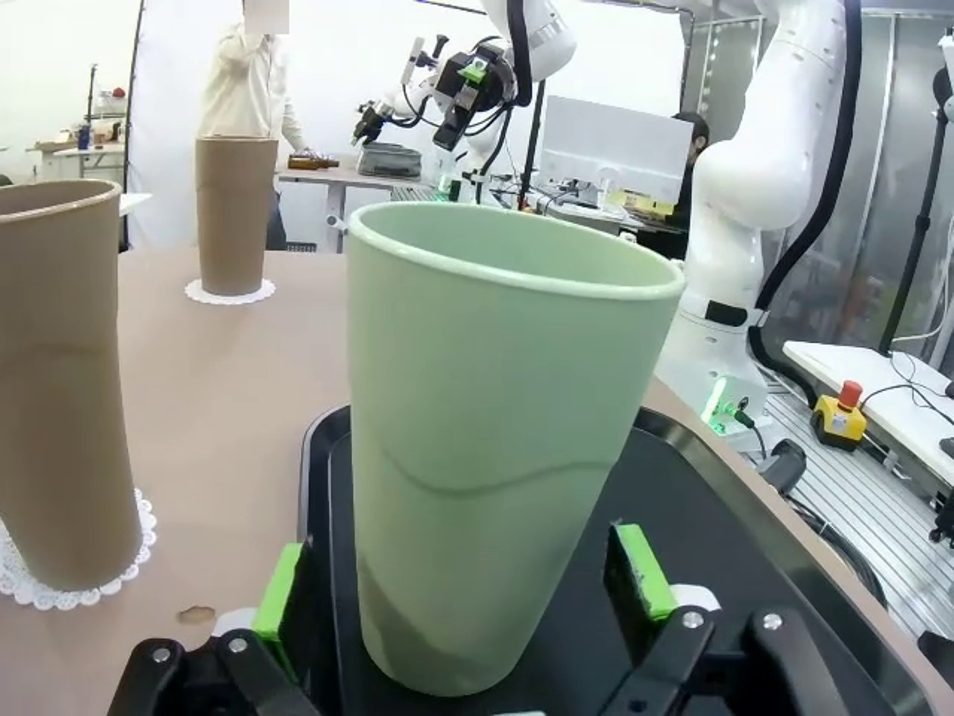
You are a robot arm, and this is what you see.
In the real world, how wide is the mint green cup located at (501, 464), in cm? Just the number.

6.9

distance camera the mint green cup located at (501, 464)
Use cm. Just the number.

11.4

